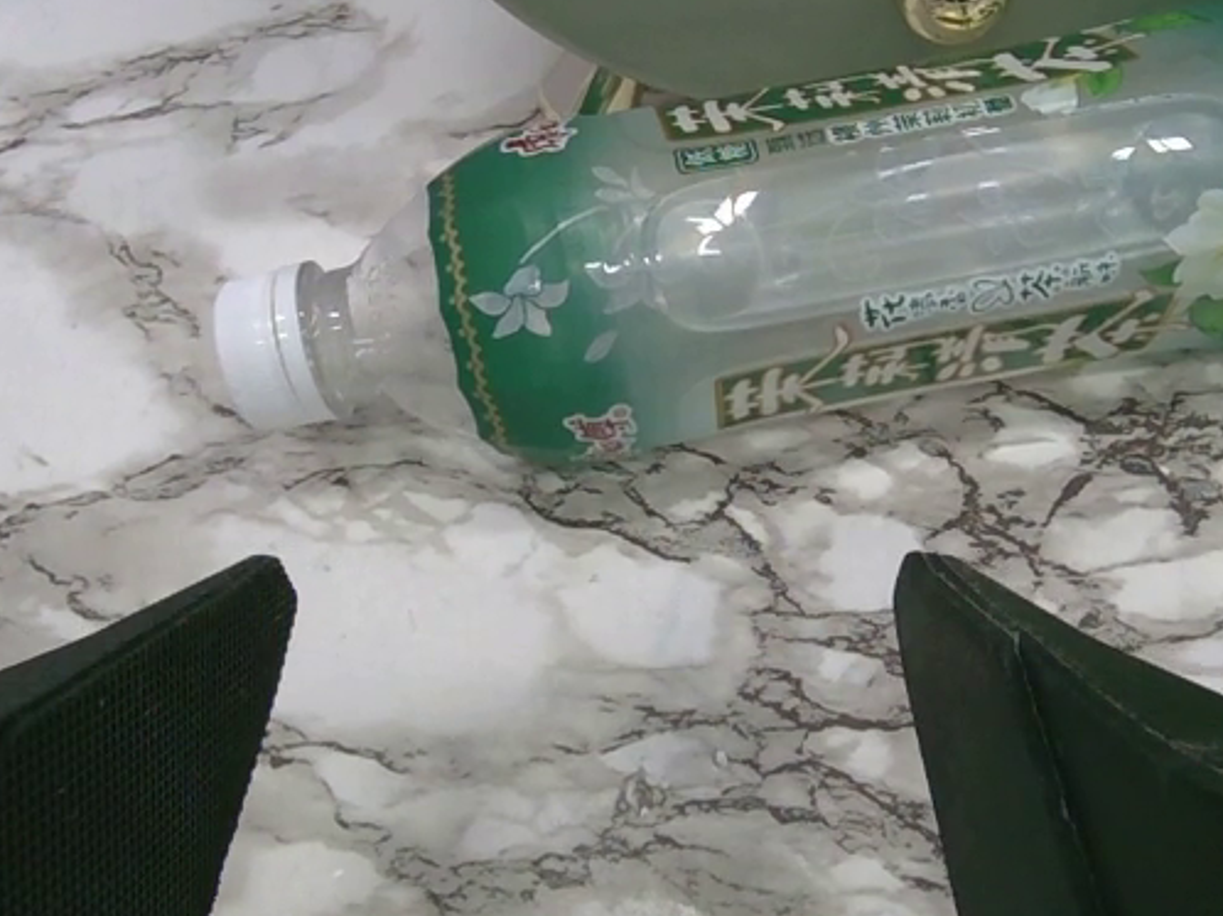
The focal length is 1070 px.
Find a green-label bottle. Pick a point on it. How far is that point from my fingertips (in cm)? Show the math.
Where the fingertips would meet: at (588, 578), depth ≈ 14.9 cm
Green-label bottle: at (671, 273), depth ≈ 17.5 cm
Forward = object depth - fingertip depth = 17.5 - 14.9 = 2.6 cm
Right of the fingertips ≈ 1.2 cm
Down from the fingertips ≈ -4.7 cm
Straight-line distance = sqrt(forward^2 + right^2 + down^2) = sqrt(2.6^2 + 1.2^2 + (-4.7)^2) = 5.5 cm
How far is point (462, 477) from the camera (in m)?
0.225
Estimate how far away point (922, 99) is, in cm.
18.4
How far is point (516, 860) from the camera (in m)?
0.185
